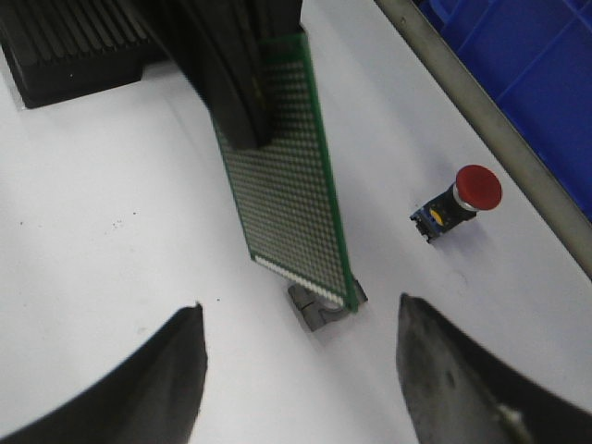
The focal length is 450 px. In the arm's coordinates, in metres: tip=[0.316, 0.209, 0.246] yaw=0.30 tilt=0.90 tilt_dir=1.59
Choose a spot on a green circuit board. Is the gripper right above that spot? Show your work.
Green circuit board: at (282, 185)
Where the gripper would land: (193, 413)
Error right in the image ≈ -0.004 m
Error up in the image ≈ 0.048 m
Image right, in the arm's axes = (cos(yaw), sin(yaw)) = (cos(0.30), sin(0.30)) = (0.955, 0.296)
Image up, in the arm's axes = (-sin(yaw), cos(yaw)) = (-0.296, 0.955)
Move = error right · image right + error up · image up = -0.004 · (0.955, 0.296) + 0.048 · (-0.296, 0.955) = (-0.018, 0.045) m
Goal = tip + move = (0.316, 0.209) + (-0.018, 0.045) = (0.298, 0.254) m
Length of the move = √((-0.018)² + 0.045²) = 0.048 m
Lined up (within 0.02 m)? 0.048 ≥ 0.02, so no
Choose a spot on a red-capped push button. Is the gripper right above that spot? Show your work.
Red-capped push button: at (477, 184)
Where the gripper would land: (193, 413)
Error right in the image ≈ 0.189 m
Error up in the image ≈ 0.155 m
Image right, in the arm's axes = (cos(yaw), sin(yaw)) = (cos(0.30), sin(0.30)) = (0.955, 0.296)
Image up, in the arm's axes = (-sin(yaw), cos(yaw)) = (-0.296, 0.955)
Move = error right · image right + error up · image up = 0.189 · (0.955, 0.296) + 0.155 · (-0.296, 0.955) = (0.135, 0.204) m
Goal = tip + move = (0.316, 0.209) + (0.135, 0.204) = (0.451, 0.413) m
Length of the move = √(0.135² + 0.204²) = 0.245 m
Lined up (within 0.02 m)? 0.245 ≥ 0.02, so no
